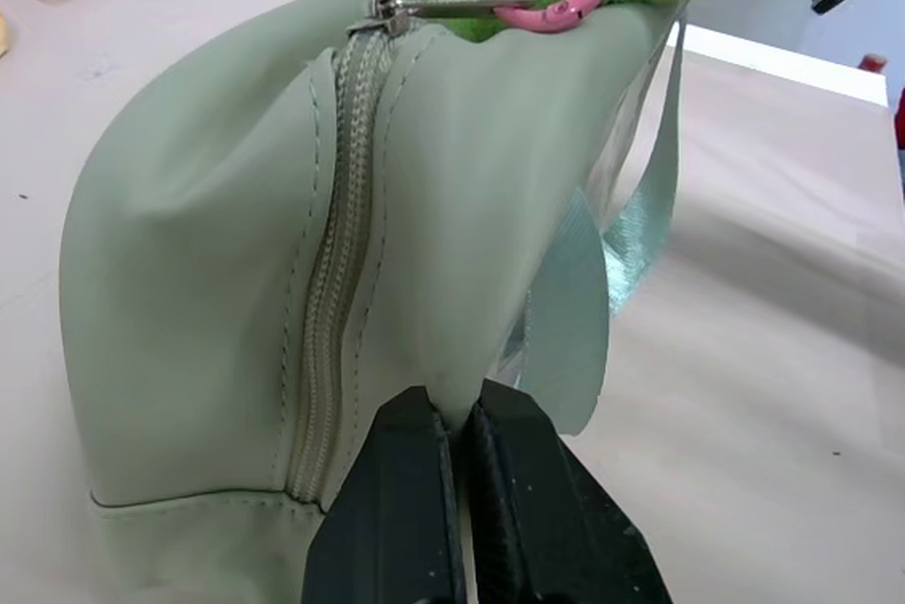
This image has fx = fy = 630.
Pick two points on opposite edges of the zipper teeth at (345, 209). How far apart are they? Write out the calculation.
Physical span ~ 8.2 cm
Edge pixels: (307, 500), (369, 27)
Apparent span = sqrt((369 - 307)**2 + (500 - 27)**2) = 477 px
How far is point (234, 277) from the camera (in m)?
0.101
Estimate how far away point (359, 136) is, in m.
0.089
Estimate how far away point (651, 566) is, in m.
0.062
